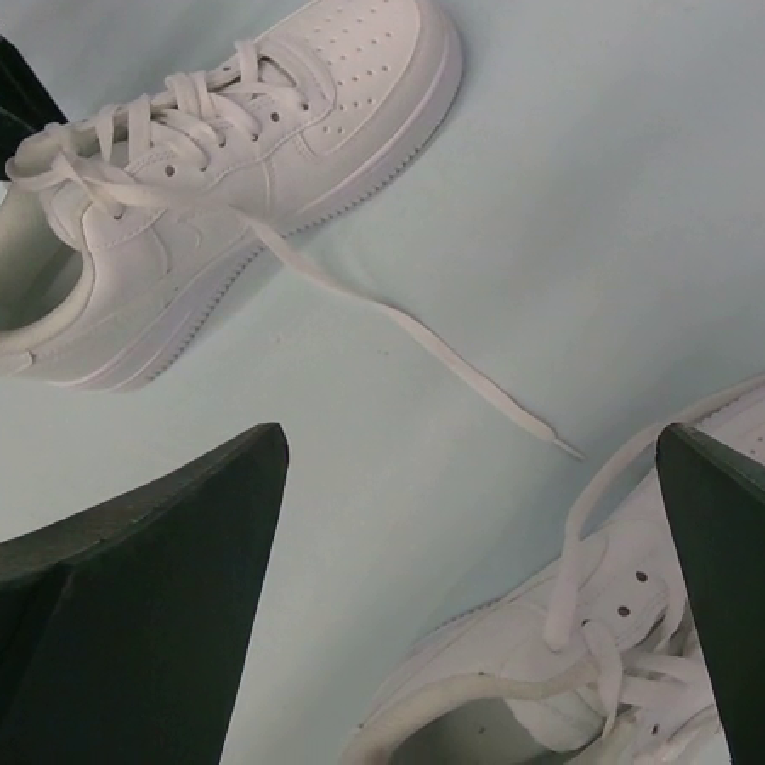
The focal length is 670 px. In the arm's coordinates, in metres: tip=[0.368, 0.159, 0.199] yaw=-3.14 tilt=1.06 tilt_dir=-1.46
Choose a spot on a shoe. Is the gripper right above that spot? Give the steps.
Shoe: pixel (578, 670)
Where the gripper would land: (544, 454)
Offset right in the image ≈ 0.020 m
Offset up in the image ≈ -0.069 m
Image right, in the arm's axes = (cos(yaw), sin(yaw)) = (cos(-3.14), sin(-3.14)) = (-1.000, -0.002)
Image up, in the arm's axes = (-sin(yaw), cos(yaw)) = (0.002, -1.000)
Move = offset right × image right + offset up × image up = 0.020 × (-1.000, -0.002) + (-0.069) × (0.002, -1.000) = (-0.020, 0.069) m
Goal = tip + move = (0.368, 0.159) + (-0.020, 0.069) = (0.348, 0.228) m
Distance to move = √((-0.020)² + 0.069²) = 0.072 m
Lined up (within 0.02 m)? 0.072 ≥ 0.02, so no
